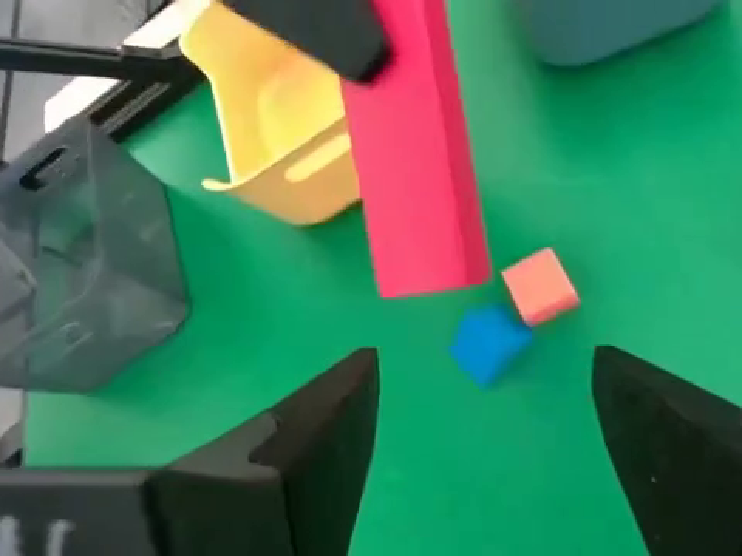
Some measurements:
> To get the red block @ x=410, y=145 sharp after focusing on the blue block @ x=492, y=339, would the focus have to move farther out? Return JSON.
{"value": "no"}
> Placing a thin print of this photo face up on a lightbox and looking down, which side would the blue block @ x=492, y=339 appear on: right or left? Return JSON.
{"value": "right"}
> If someone wrongly assumed the red block @ x=410, y=145 and the blue block @ x=492, y=339 were equally far from the camera, would they overestimate or underestimate how big the red block @ x=410, y=145 is compared with the blue block @ x=492, y=339? Return JSON.
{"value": "overestimate"}
